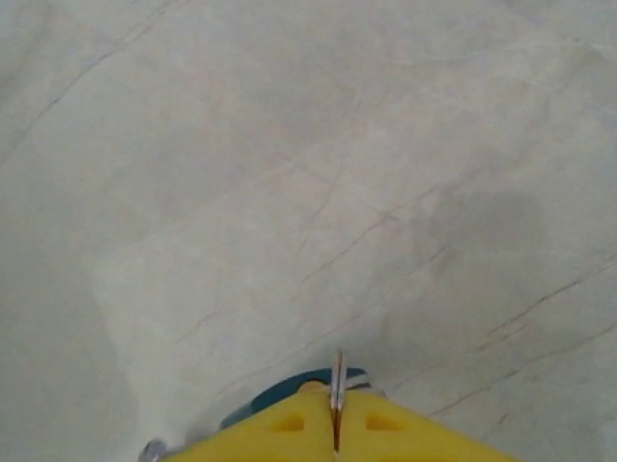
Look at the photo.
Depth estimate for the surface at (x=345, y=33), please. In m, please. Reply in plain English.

Approximately 0.137 m.

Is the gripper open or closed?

It looks closed.

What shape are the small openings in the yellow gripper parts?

They are roughly triangular.

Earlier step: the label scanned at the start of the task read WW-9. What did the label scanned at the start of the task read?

The label read WW-9.

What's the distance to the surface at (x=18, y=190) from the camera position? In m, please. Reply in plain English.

0.160 m, roughly.

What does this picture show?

A yellow gripper is over a pale, veined marble-look surface, with a partly hidden teal and metallic object at the bottom edge.

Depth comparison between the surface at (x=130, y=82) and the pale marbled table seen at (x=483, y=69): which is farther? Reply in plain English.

I'd go with the surface at (x=130, y=82).

